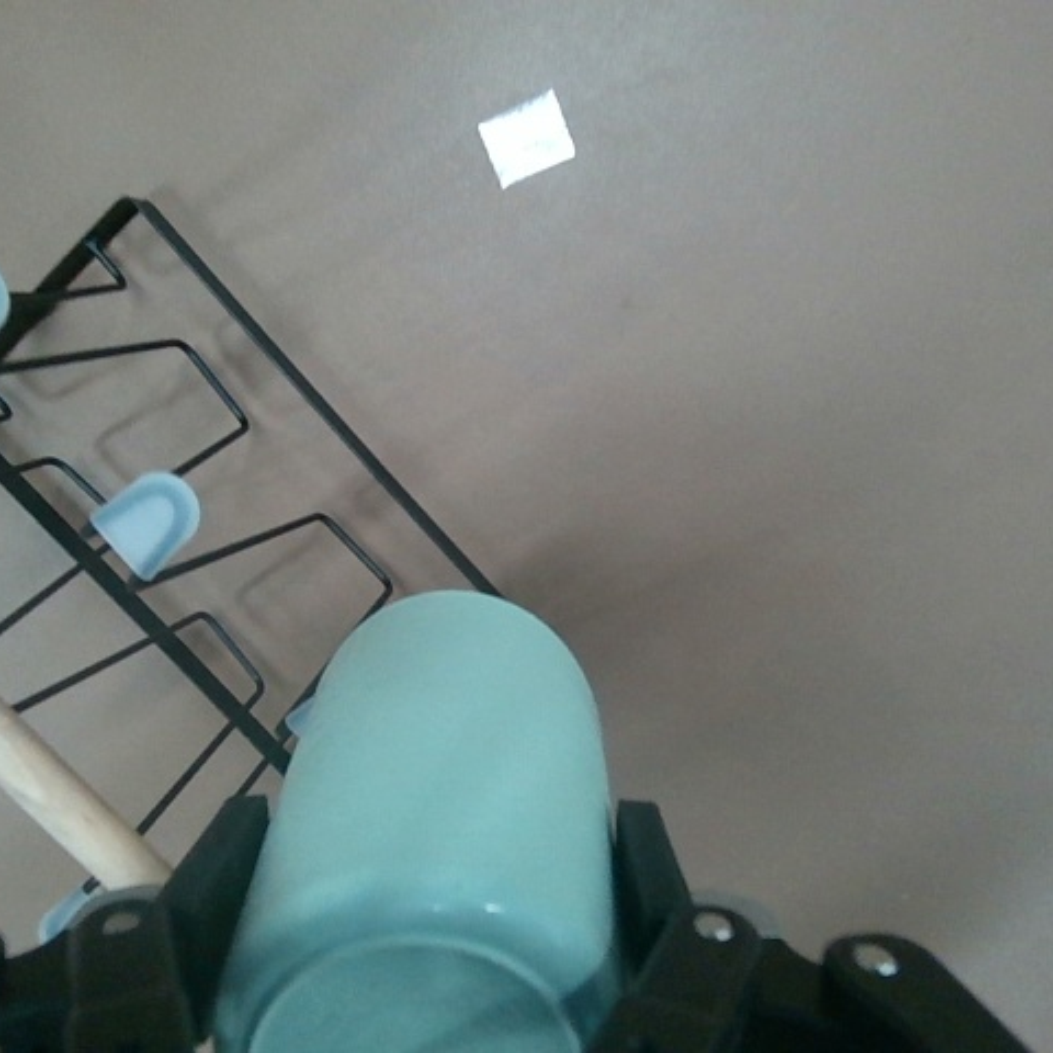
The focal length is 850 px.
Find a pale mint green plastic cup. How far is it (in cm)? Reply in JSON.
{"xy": [433, 904], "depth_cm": 10.6}
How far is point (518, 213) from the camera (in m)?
0.32
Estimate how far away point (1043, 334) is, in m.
0.31
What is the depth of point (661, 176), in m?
0.31
